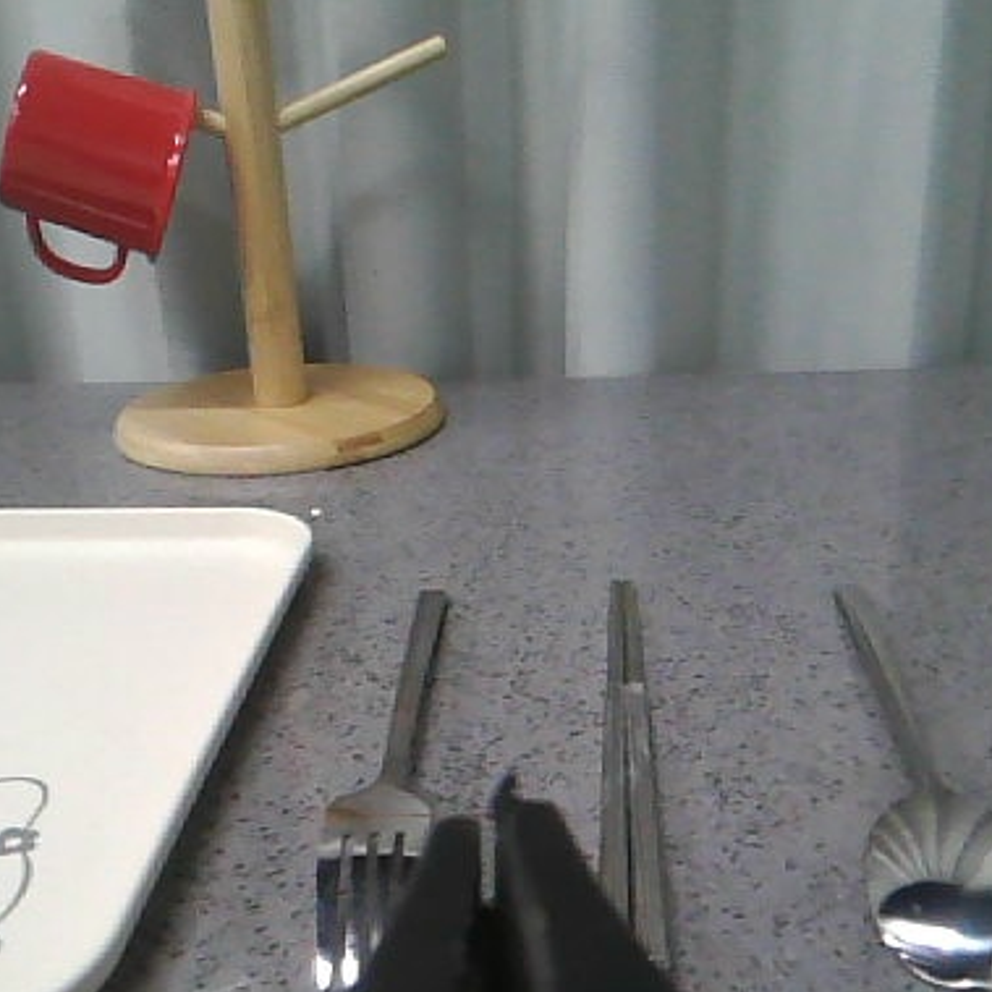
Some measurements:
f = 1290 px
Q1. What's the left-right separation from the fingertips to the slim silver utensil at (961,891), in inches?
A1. In the left-right direction, the slim silver utensil at (961,891) is displaced from the claw by 3.6 inches to the right.

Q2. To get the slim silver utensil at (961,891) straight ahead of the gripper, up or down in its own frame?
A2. To aim directly at the slim silver utensil at (961,891), the end effector must shift, in its own frame, down.

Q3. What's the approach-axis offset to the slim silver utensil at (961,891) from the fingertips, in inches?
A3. For the fingertips to be even with the slim silver utensil at (961,891), the arm must advance 4.7 inches.

